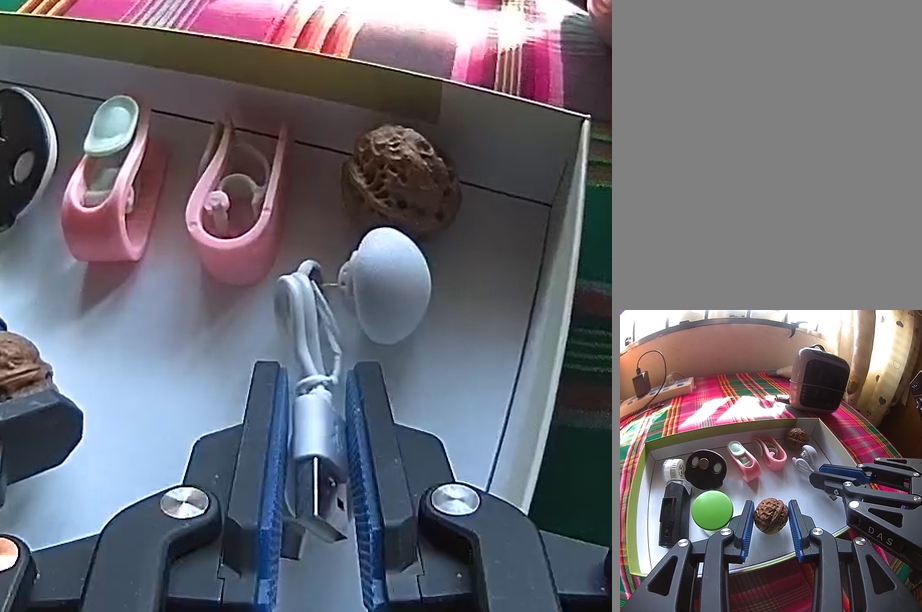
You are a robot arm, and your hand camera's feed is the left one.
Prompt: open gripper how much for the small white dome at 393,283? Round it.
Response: Around 2 centimetres, I'd say.

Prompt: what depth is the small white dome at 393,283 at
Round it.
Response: It's about 13 centimetres away.

